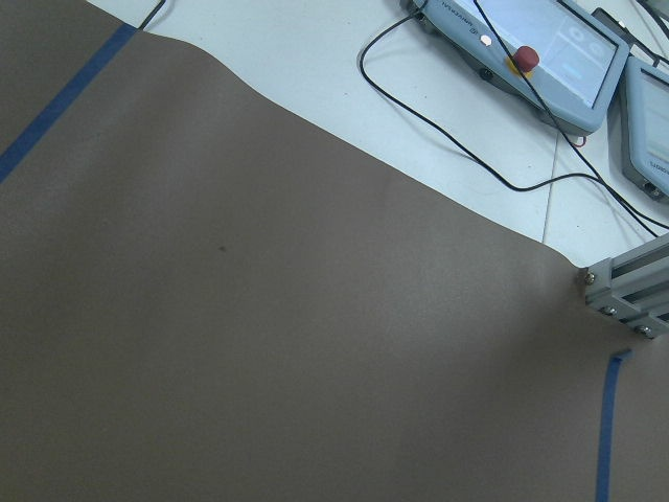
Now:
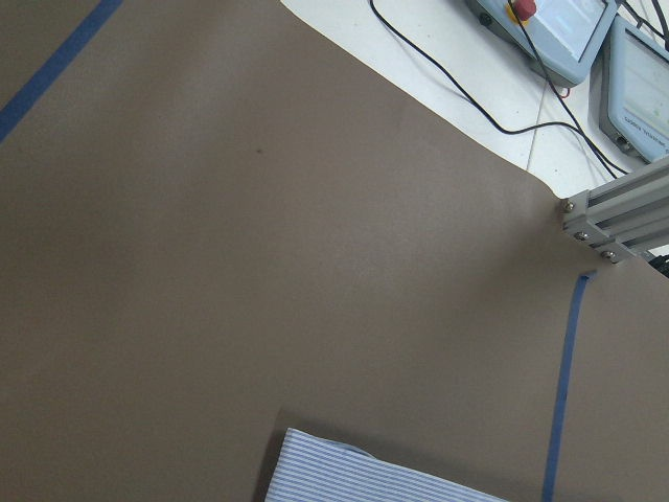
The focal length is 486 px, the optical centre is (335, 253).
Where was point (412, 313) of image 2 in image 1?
[408, 424]
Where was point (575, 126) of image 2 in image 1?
[595, 176]
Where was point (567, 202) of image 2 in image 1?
[587, 272]
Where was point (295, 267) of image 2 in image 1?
[264, 381]
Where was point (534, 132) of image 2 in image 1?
[550, 186]
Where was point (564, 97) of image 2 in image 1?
[580, 146]
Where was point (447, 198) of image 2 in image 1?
[445, 280]
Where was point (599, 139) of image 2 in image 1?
[624, 188]
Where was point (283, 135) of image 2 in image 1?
[251, 228]
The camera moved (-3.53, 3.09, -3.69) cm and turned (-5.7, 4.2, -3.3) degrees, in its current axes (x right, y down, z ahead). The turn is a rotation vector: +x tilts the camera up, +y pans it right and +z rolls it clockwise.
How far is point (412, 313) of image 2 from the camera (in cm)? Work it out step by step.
Same point in image 1: (408, 424)
Lens distortion: small
With the camera's turn undone = (408, 424) rotated by (5.7, -4.2, 3.3) degrees = (362, 373)
Shift in y = 373 − 313 = 60 px
Pixels from centre = 373 − 253 = 120 px
Depth = (focal length × move down − pixels from centre × move ahead) / shift = (486 × 3.09 − 120 × (-3.69)) / 60 = (1501.74 − (-442.8)) / 60 = 1944.54 / 60 = 32.4 cm
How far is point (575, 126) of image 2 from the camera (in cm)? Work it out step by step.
Same point in image 1: (595, 176)
Lens distortion: small
With the camera's turn undone = (595, 176) rotated by (5.7, -4.2, 3.3) degrees = (560, 143)
Shift in y = 143 − 126 = 17 px
Pixels from centre = 143 − 253 = -110 px
Depth = (focal length × move down − pixels from centre × move ahead) / shift = (486 × 3.09 − (-110) × (-3.69)) / 17 = (1501.74 − 405.9) / 17 = 1095.84 / 17 = 64.5 cm
